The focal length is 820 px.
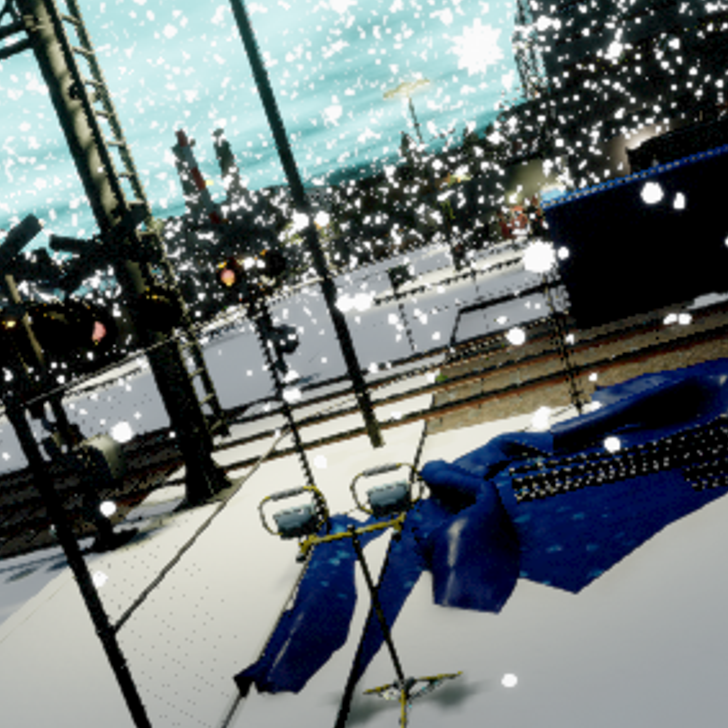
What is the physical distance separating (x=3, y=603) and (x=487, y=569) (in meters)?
8.42

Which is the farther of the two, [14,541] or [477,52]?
[14,541]

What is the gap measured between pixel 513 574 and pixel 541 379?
22.5 feet

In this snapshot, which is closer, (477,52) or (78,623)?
(477,52)

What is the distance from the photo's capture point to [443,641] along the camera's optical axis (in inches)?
277

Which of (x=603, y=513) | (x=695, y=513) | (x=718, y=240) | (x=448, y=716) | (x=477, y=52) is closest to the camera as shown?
(x=477, y=52)

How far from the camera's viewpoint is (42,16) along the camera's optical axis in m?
12.6

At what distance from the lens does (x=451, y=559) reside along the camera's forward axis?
7831 mm

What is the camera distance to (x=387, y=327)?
29.8 metres

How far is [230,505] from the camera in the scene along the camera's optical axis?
12934mm

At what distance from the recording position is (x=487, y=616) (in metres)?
7.24

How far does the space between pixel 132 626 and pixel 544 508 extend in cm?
483

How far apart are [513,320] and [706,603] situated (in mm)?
19642

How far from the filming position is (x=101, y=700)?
7.59m

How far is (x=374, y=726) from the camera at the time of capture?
20.0 ft

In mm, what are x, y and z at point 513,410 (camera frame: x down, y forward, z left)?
(814, 13723, -2493)

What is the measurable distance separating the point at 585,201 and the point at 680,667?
7.55 metres

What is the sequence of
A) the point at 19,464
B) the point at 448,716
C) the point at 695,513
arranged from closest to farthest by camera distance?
the point at 448,716 < the point at 695,513 < the point at 19,464

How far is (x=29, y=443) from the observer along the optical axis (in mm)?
5045

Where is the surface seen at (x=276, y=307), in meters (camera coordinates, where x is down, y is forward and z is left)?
(-4.78, 73.19, 7.74)

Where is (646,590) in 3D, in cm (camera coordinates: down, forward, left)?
(192, 683, -238)

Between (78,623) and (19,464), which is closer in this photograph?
(78,623)

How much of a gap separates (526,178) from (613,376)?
48.9 m
